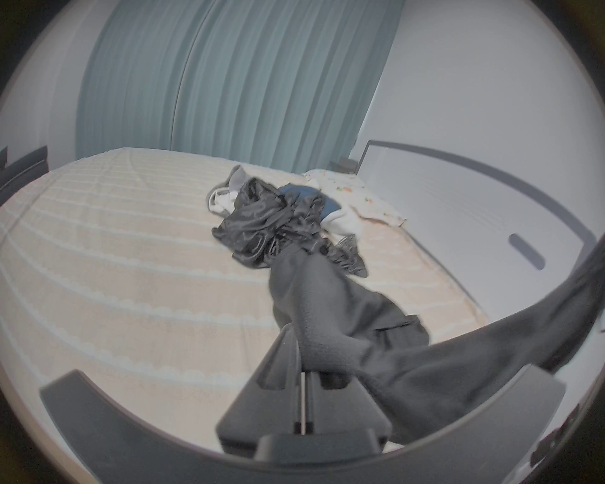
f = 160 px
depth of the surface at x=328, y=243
Roughly 15.1 inches from the viewpoint.
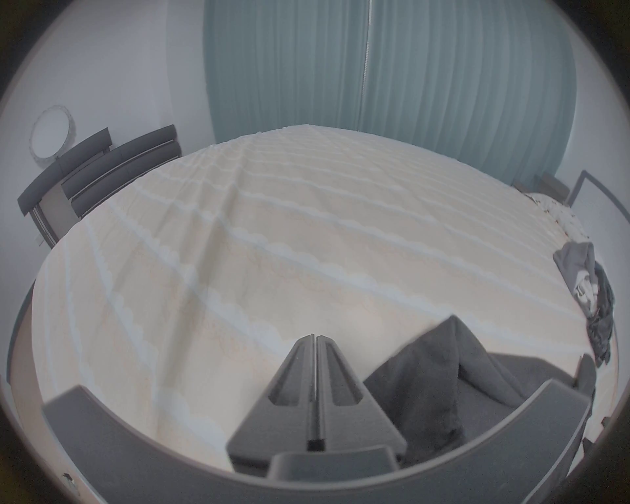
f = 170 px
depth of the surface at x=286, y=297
Roughly 5.1 inches from the viewpoint.
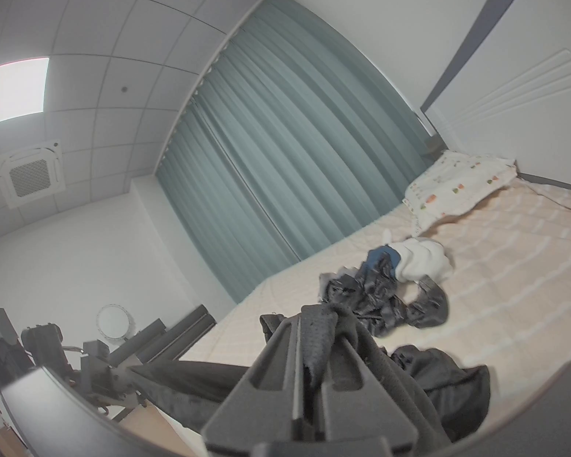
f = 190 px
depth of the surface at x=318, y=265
Roughly 49.1 inches from the viewpoint.
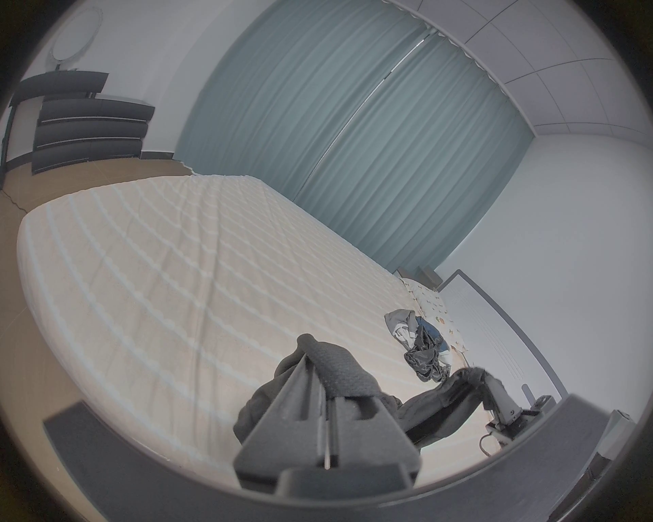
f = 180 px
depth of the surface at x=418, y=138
Roughly 51.5 inches from the viewpoint.
